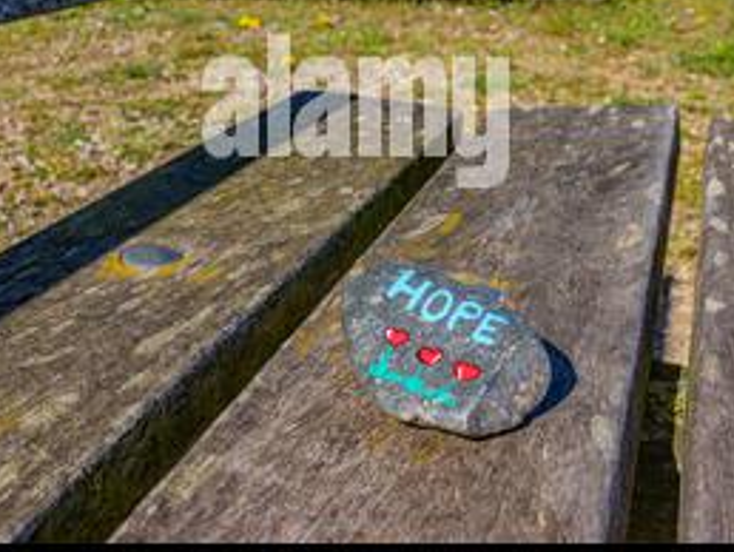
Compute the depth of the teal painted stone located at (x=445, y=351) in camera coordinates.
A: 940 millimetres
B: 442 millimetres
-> B
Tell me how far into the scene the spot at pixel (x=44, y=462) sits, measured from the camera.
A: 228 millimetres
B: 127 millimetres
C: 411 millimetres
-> C
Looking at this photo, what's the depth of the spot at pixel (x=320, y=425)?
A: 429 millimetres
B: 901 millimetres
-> A
